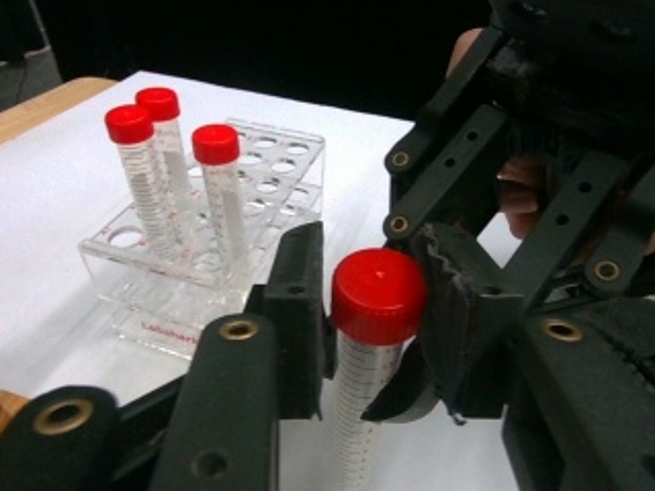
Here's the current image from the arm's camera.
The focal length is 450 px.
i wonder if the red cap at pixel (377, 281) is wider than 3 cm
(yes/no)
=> no
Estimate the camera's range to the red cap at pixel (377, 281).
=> 90 mm or so.
